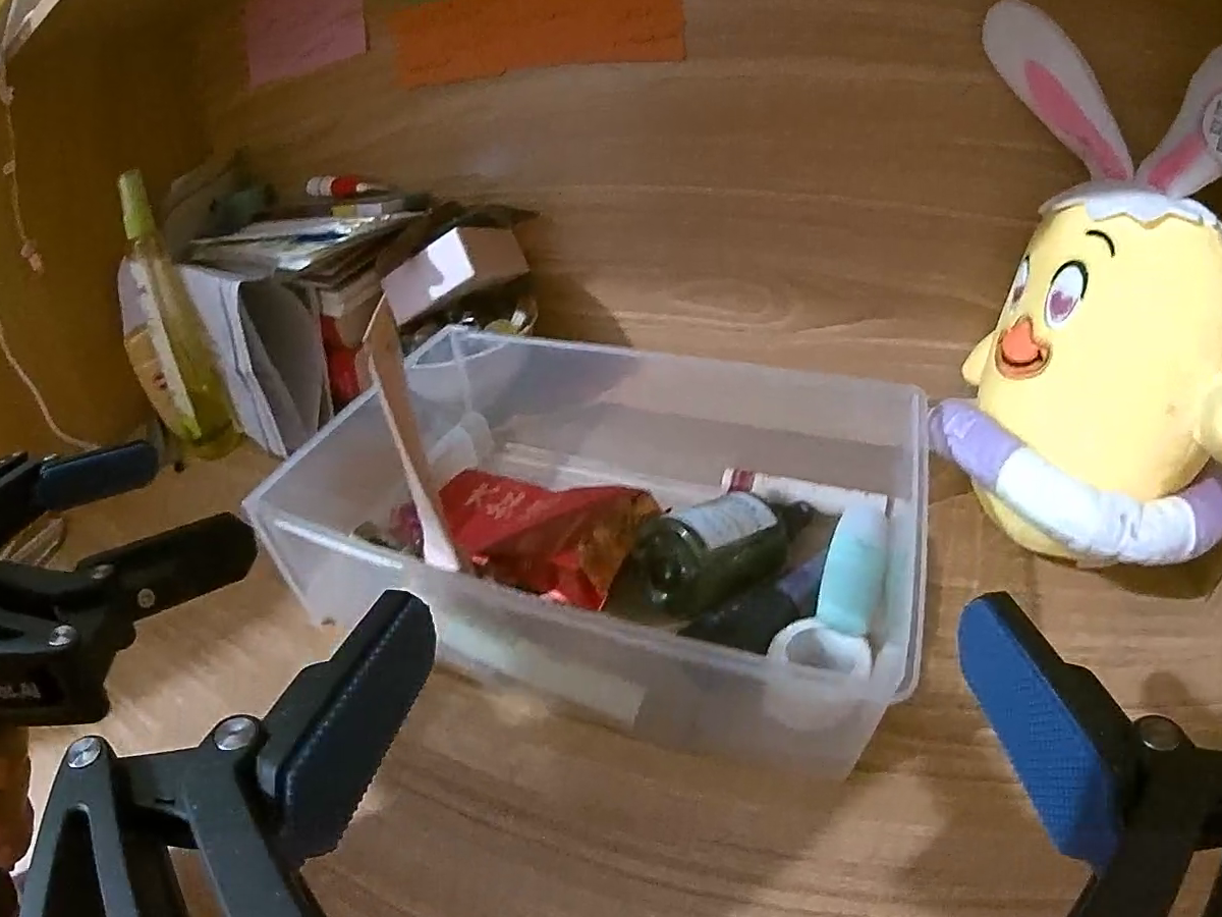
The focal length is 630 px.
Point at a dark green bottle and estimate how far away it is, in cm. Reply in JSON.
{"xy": [712, 549], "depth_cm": 23.1}
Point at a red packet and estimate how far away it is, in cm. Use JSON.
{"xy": [525, 536], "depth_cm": 26.8}
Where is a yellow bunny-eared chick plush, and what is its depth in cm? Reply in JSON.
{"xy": [1108, 425], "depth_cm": 20.8}
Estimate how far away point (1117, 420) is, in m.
0.206
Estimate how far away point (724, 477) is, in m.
0.324
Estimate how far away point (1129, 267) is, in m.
0.202
